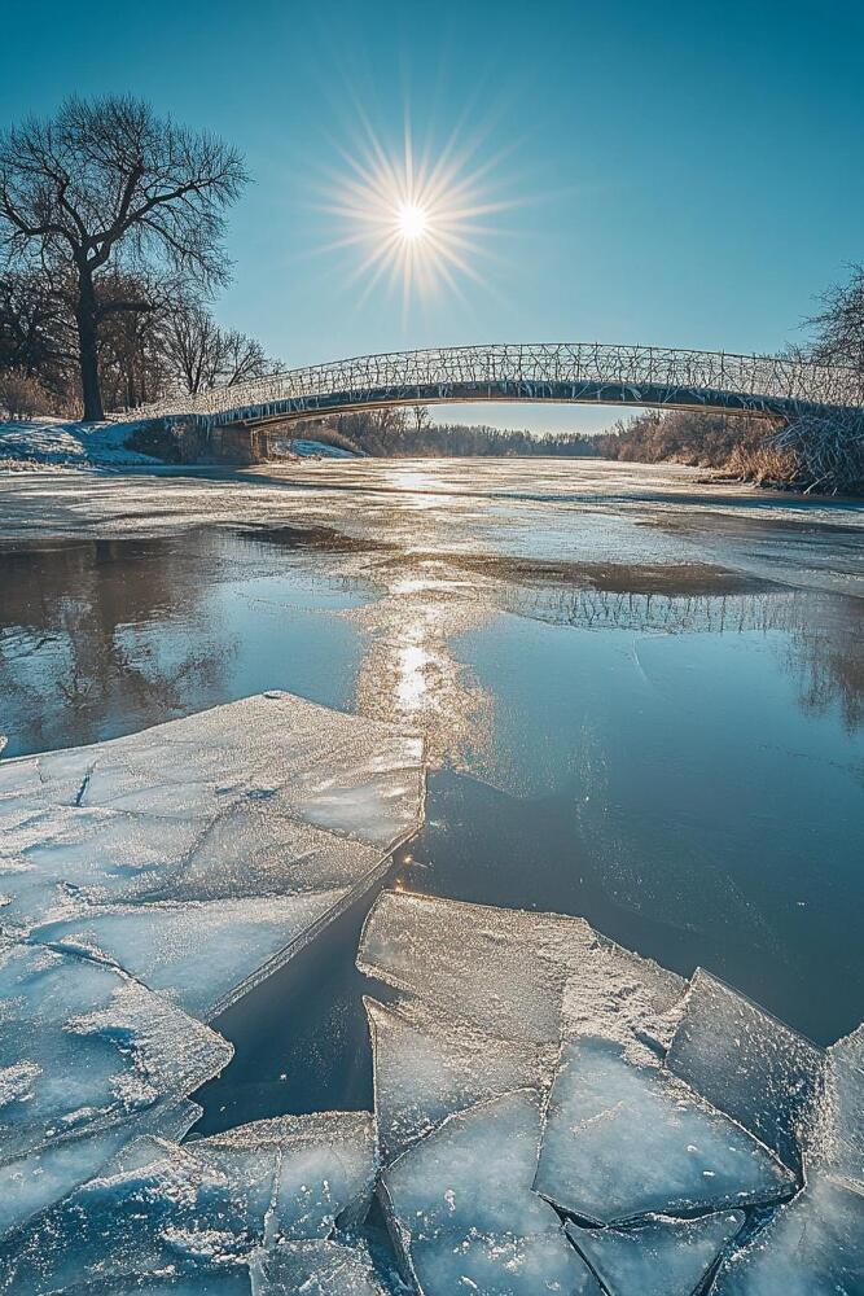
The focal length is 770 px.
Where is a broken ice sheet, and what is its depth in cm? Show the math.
Position in the image: (505, 967)
Endpoints: (360, 941), (679, 995)
Size in pixels = √((679 − 360)² + (995 − 941)²) = 324 px
Real size ≈ 68.4 cm
Depth = focal length × real size / size in pixels = 770 × 68.4 / 324 = 162.6 cm
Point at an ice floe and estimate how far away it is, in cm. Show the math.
Position in the image: (644, 1145)
Endpoints: (548, 1111), (792, 1191)
Size in pixels = √((792 − 548)² + (1191 − 1111)²) = 257 px
Real size ≈ 49.3 cm
Depth = focal length × real size / size in pixels = 770 × 49.3 / 257 = 147.7 cm
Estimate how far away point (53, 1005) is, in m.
1.584
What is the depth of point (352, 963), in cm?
163.4
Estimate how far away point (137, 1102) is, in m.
1.506
